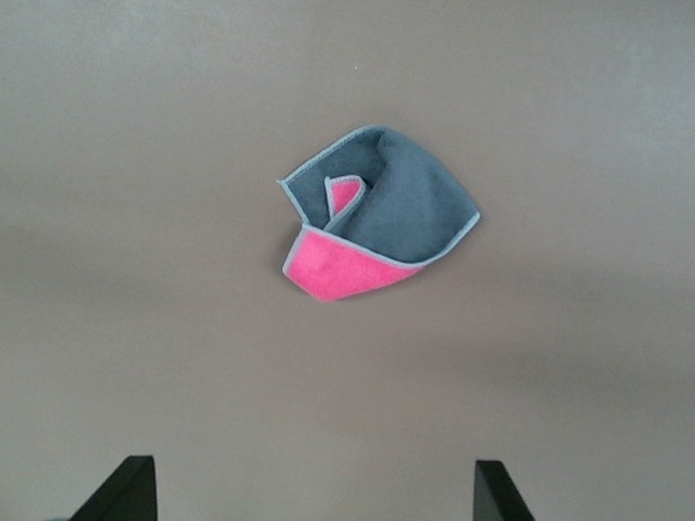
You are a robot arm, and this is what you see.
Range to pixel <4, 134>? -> 540 mm
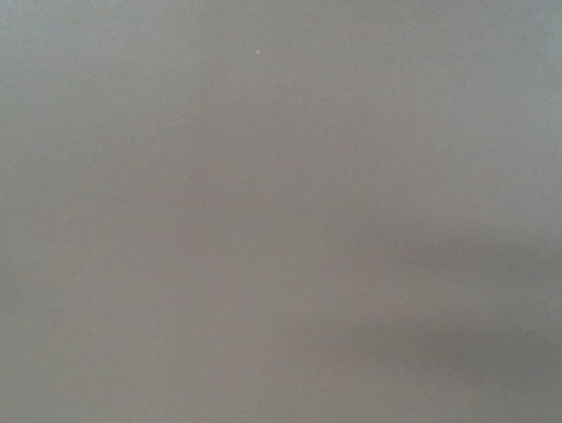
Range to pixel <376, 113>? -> 555 mm
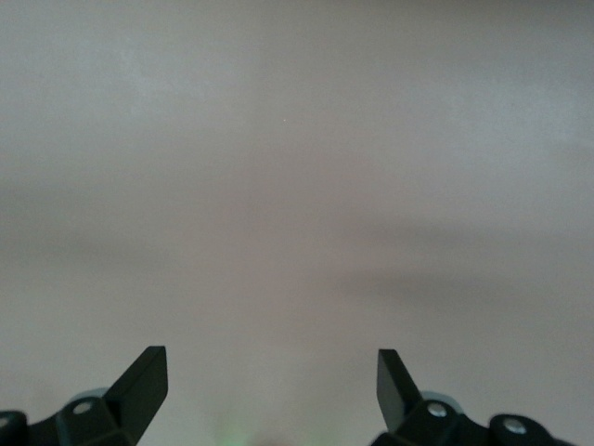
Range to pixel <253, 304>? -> 612 mm
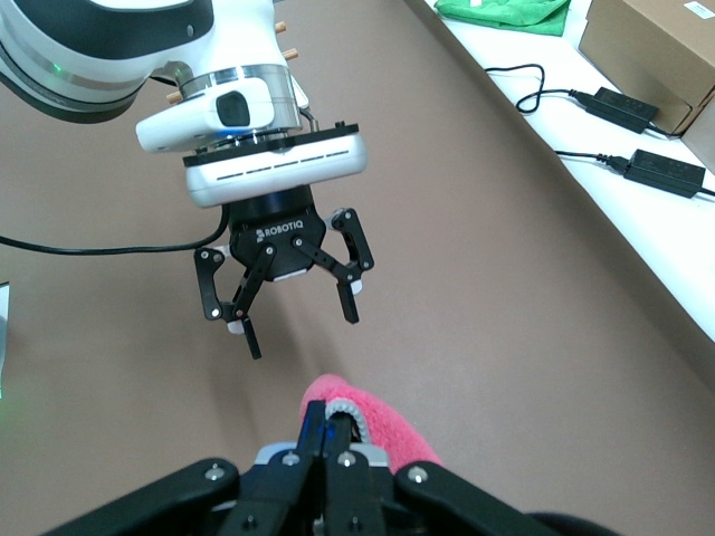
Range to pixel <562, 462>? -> 518 mm
